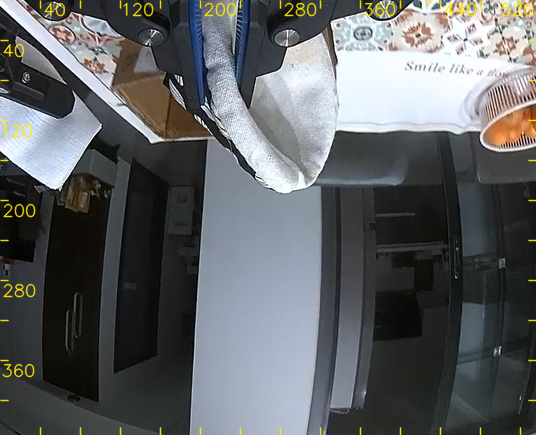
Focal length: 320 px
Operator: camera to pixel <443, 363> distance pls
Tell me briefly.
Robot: Depth: 5 ft.
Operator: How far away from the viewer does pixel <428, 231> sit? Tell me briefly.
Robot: Looks like 11 ft.
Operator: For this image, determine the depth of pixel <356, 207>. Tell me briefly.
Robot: Around 5 ft.
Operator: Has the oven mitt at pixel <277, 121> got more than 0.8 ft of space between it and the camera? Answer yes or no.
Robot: No
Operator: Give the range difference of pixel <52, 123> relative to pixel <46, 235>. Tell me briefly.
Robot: Roughly -8 ft.
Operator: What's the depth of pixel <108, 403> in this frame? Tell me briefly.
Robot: Roughly 7 ft.
